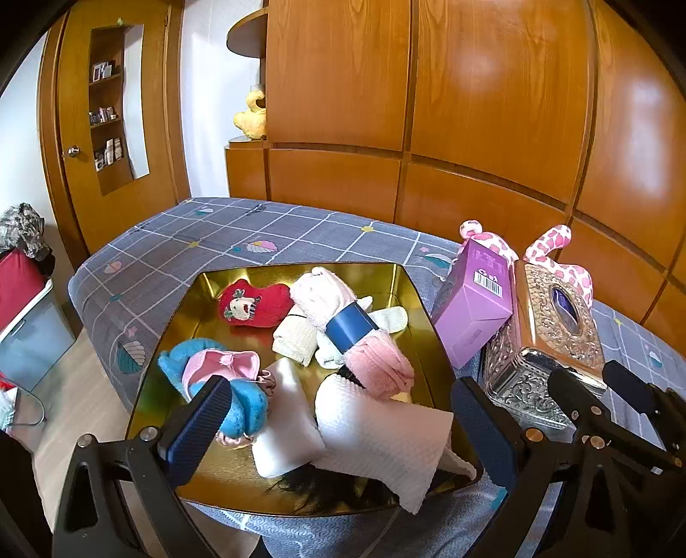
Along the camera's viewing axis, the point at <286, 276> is 343 mm out.
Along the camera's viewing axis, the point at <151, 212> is 1417 mm out.
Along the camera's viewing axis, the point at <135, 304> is 340 mm out.
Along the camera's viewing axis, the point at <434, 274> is 410 mm out.
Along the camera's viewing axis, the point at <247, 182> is 738 mm out.
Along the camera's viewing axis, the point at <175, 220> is 612 mm out.
